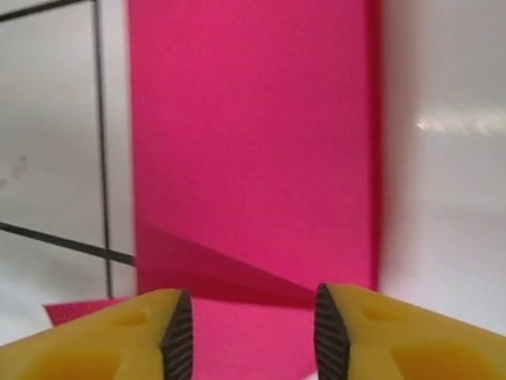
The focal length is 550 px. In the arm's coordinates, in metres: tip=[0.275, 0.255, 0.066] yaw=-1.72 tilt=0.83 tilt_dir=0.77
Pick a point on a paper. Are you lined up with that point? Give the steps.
Paper: at (255, 119)
Spot straight below the gripper: (399, 250)
Error right in the image: about -0.039 m
Error up in the image: about 0.033 m
Image right, in the arm's axes = (cos(yaw), sin(yaw)) = (cos(-1.72), sin(-1.72)) = (-0.149, -0.989)
Image up, in the arm's axes = (-sin(yaw), cos(yaw)) = (0.989, -0.149)
Move = error right * image right + error up * image up = -0.039 * (-0.149, -0.989) + 0.033 * (0.989, -0.149) = (0.038, 0.034) m
New position = tip + move = (0.275, 0.255) + (0.038, 0.034) = (0.313, 0.289) m
Length of the move = sqrt(0.038^2 + 0.034^2) = 0.051 m
Lined up (within 0.02 m)? 0.051 >= 0.02, so no
